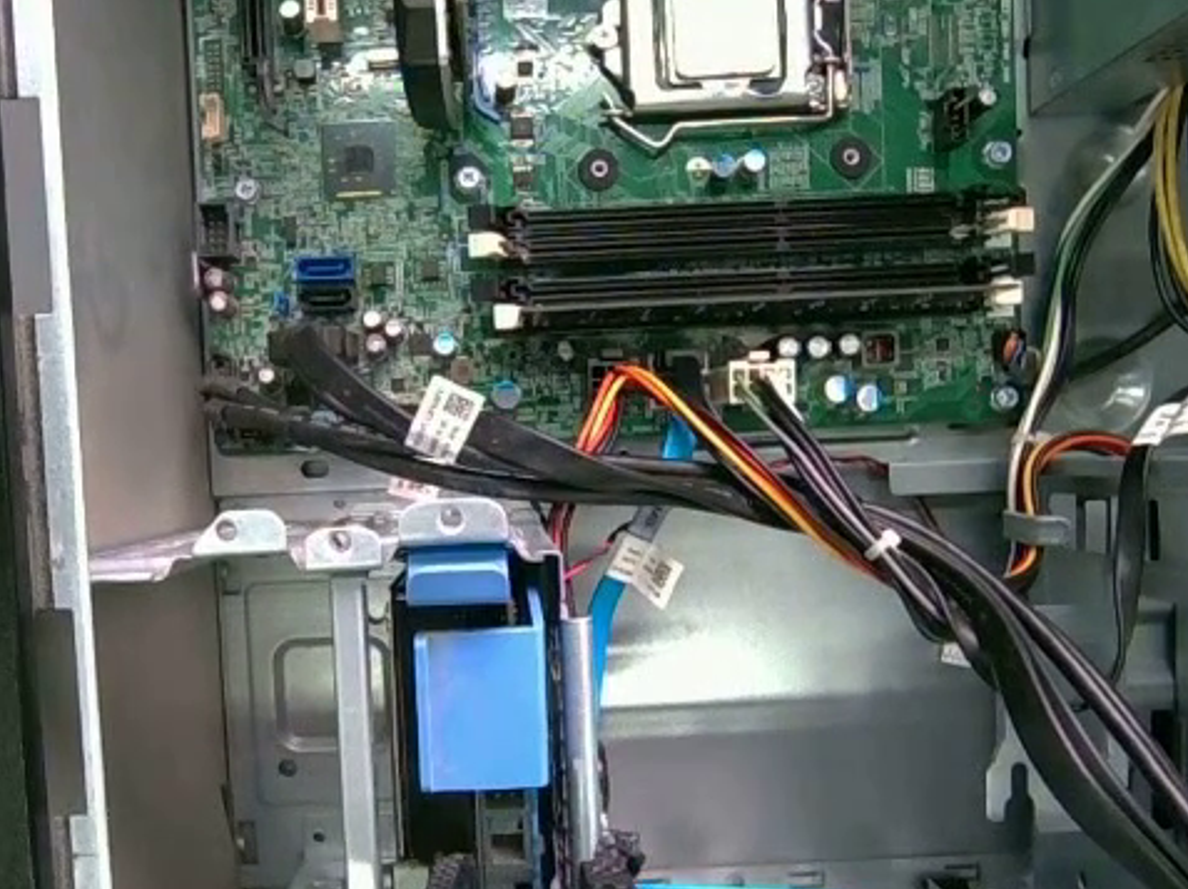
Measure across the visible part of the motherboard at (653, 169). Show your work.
Real size ≈ 24.3 cm
Edge pixels: (200, 169), (1014, 169)
Apparent size = 1014 - 200 = 814 px
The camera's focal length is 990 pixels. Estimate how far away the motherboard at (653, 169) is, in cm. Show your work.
Depth = focal length · real size / apparent size = 990 · 24.3 / 814 = 29.6 cm
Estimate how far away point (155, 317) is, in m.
0.256
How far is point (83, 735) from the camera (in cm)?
15.0
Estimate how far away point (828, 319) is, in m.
0.289
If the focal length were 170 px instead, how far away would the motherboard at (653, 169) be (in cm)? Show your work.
Depth = focal length · real size / apparent size = 170 · 24.3 / 814 = 5.1 cm
